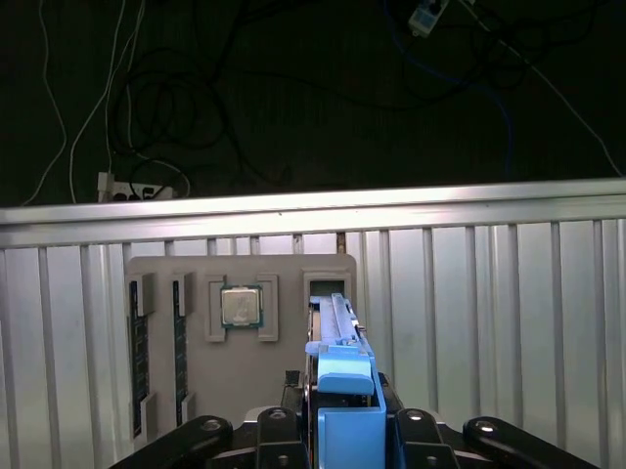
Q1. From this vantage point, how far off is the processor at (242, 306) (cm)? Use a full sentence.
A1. Seen from the camera, the processor at (242, 306) lies at a depth of 33.8 cm.

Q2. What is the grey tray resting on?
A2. The ribbed silver metal surface.

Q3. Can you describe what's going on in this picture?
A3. A black gripper is at the bottom of the view, with a light blue object between its fingers, above a ribbed silver surface. A grey tray holding a square metal-topped chip and two dark, narrow strips sits on that surface. Beyond the metal edge is a dark area with loose cables.

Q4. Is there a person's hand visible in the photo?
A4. No, none is visible.

